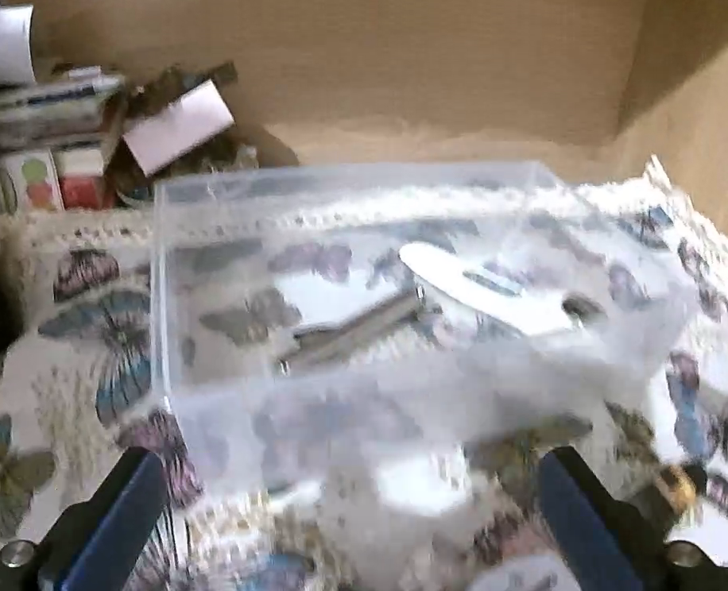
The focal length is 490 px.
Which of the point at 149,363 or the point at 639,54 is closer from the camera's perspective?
the point at 149,363

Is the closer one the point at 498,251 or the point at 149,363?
the point at 149,363

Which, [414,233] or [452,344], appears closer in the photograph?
[452,344]

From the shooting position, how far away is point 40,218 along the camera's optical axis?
250 millimetres

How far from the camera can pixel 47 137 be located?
230 mm

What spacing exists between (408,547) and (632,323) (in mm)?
140

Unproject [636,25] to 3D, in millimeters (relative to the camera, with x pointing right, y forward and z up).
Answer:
(297, 412, 298)

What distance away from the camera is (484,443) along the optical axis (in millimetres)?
221

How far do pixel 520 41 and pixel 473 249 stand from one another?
0.22 m

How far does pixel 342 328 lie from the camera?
0.858 ft

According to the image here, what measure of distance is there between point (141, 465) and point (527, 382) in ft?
0.52

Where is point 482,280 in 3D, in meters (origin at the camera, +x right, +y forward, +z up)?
(0.072, 0.293, 0.009)

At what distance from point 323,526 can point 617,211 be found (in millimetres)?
412

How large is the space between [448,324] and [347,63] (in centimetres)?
23.8

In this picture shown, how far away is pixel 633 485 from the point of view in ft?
0.68

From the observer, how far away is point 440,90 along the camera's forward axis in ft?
1.37

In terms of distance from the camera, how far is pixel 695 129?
385 millimetres

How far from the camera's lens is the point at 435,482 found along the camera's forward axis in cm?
20.2

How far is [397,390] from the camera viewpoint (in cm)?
17.0

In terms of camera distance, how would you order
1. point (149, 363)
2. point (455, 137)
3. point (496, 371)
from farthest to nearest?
point (455, 137) > point (149, 363) > point (496, 371)

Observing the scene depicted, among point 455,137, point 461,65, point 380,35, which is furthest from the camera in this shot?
point 455,137

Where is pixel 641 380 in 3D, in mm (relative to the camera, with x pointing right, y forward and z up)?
(165, 253, -49)

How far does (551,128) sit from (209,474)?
471 millimetres
